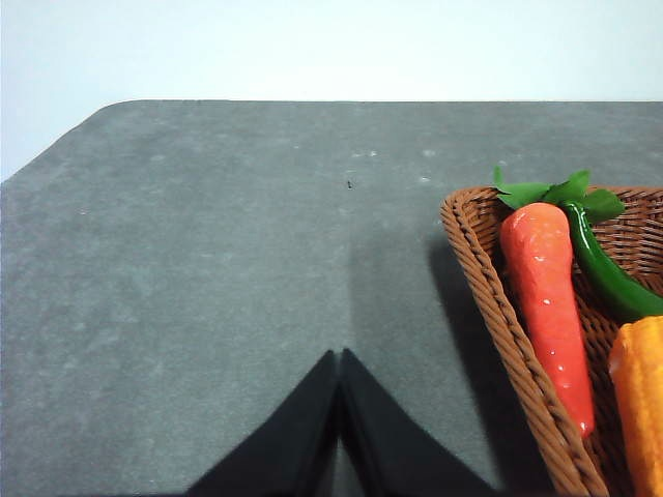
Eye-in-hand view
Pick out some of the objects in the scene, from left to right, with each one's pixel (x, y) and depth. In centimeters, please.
- brown wicker basket: [472, 217]; 32.0 cm
- red carrot: [536, 244]; 27.4 cm
- green chili pepper: [629, 301]; 27.8 cm
- yellow corn cob: [636, 356]; 21.6 cm

